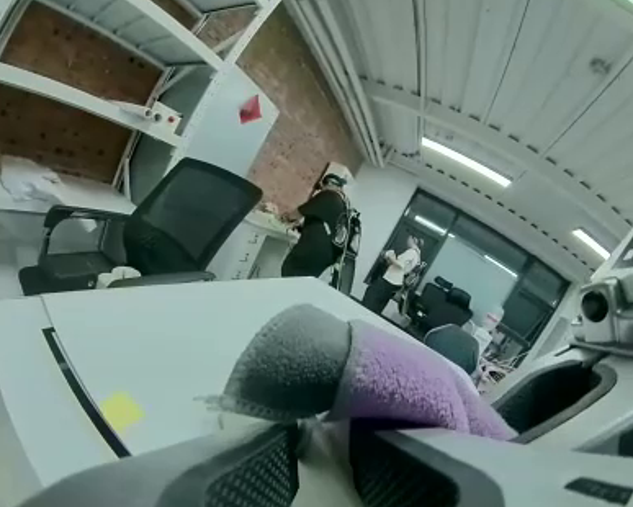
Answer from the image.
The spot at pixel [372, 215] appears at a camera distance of 4.8 metres.
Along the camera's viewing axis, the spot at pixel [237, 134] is 1.5 metres out.
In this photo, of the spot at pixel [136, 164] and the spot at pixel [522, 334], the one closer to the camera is the spot at pixel [136, 164].
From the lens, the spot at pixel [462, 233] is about 4.4 metres away.
